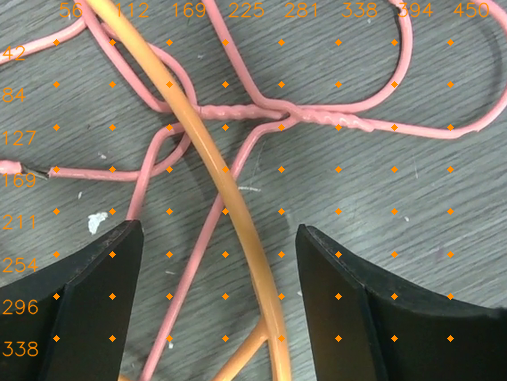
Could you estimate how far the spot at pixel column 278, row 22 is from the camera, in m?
0.155 m
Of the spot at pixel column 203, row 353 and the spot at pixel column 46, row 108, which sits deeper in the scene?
the spot at pixel column 203, row 353
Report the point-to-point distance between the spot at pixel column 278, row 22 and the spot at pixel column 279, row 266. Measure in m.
0.102 m
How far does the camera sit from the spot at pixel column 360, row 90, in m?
0.163 m
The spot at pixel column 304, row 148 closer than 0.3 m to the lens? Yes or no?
yes
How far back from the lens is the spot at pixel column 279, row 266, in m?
0.169 m
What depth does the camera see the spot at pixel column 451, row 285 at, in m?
0.181 m
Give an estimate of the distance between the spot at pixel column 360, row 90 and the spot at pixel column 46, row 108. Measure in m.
0.128 m
